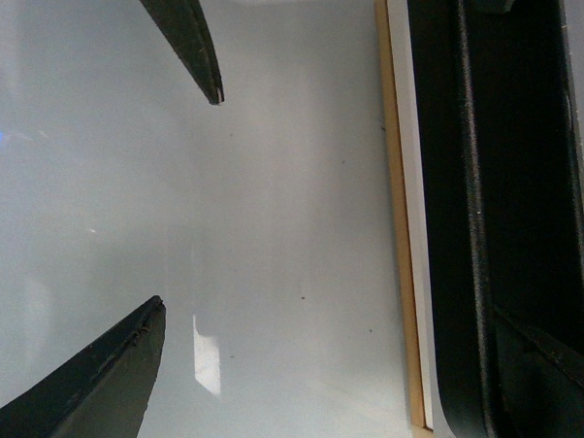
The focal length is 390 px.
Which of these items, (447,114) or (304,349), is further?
(304,349)

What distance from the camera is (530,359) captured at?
0.267 feet

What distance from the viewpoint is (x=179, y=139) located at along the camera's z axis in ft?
0.736

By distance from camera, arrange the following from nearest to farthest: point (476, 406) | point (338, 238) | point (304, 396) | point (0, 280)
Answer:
1. point (476, 406)
2. point (0, 280)
3. point (304, 396)
4. point (338, 238)

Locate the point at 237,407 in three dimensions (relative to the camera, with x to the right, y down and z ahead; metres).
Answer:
(-0.032, 0.110, 0.222)

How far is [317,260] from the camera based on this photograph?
25.8cm

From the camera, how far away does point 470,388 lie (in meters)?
0.085

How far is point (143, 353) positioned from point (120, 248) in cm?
13.1

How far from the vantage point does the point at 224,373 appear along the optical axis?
0.724 ft

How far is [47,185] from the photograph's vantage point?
19.2 cm

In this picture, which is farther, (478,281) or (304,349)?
(304,349)

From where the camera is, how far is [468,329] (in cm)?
8.6

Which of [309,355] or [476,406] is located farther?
[309,355]

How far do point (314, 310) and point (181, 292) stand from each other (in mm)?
88

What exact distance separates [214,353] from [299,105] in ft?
0.553

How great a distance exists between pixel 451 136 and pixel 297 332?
7.22 inches

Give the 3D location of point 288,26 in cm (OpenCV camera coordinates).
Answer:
(-0.2, -13.3, 26.8)

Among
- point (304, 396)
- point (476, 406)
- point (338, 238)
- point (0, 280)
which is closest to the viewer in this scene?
point (476, 406)

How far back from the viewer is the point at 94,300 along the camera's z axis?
0.639 ft

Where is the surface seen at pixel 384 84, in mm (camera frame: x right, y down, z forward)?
(71, -104, 299)

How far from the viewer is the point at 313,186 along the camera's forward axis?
0.263 metres

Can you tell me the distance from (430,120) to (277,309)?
171 mm

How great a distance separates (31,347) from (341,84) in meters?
0.249
